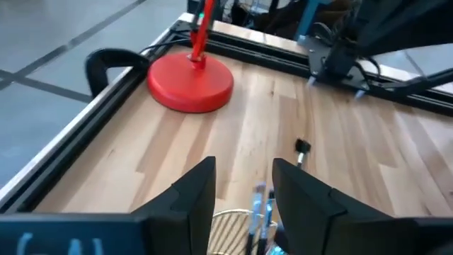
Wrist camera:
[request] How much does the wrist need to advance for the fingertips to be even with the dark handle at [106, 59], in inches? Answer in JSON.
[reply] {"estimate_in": 11.1}
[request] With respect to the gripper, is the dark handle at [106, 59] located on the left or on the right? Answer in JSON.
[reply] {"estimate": "left"}
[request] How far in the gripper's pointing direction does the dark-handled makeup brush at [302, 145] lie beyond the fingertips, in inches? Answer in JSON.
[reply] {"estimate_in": 8.8}
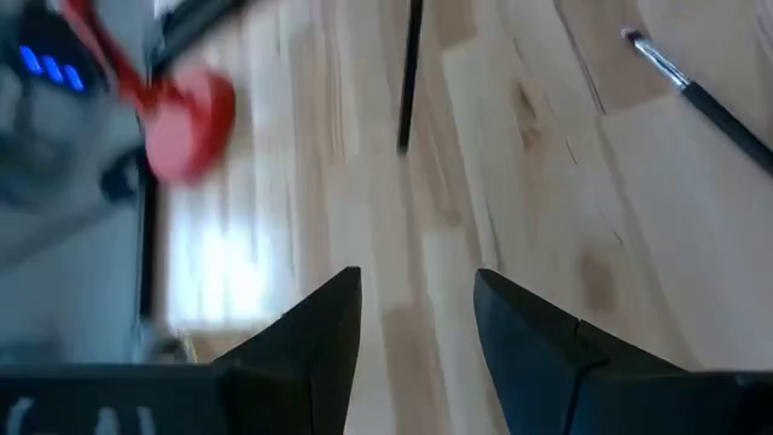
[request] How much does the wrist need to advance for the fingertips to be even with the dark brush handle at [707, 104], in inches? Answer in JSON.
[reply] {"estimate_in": 5.0}
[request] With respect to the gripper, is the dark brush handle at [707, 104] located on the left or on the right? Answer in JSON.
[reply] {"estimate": "right"}
